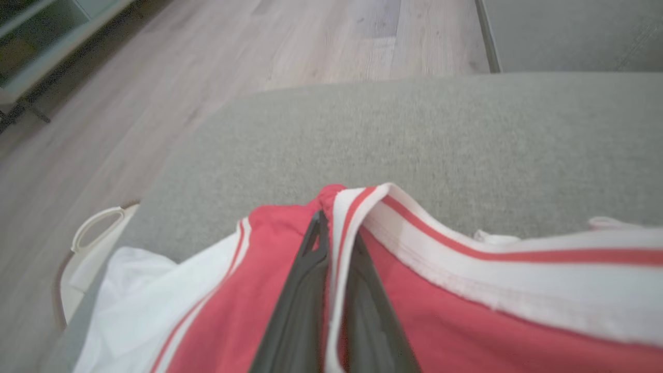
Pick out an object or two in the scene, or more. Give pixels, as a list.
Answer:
- white basket (85, 248)
- garment (456, 311)

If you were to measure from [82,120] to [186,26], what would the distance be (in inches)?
27.28

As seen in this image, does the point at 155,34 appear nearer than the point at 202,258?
No

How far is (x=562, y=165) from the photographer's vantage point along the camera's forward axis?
0.135m

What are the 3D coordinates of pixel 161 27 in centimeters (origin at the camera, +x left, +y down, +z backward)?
(92.8, -93.7, -134.1)

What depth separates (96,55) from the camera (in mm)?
1322

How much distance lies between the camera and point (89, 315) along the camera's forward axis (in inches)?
6.11

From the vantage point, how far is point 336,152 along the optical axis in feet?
0.582

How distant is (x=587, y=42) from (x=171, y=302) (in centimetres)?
52.0

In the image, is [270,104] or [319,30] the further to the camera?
[319,30]

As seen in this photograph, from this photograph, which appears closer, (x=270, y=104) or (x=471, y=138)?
(x=471, y=138)

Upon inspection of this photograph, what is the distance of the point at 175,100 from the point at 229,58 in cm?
28.0

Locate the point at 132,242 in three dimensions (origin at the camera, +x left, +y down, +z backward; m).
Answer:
(0.141, 0.032, -0.176)

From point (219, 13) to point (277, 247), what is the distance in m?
1.622

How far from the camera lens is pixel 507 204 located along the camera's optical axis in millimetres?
130

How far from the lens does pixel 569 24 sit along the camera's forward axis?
336 mm

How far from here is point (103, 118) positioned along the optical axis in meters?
0.984

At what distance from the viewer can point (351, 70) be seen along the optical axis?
85.8cm
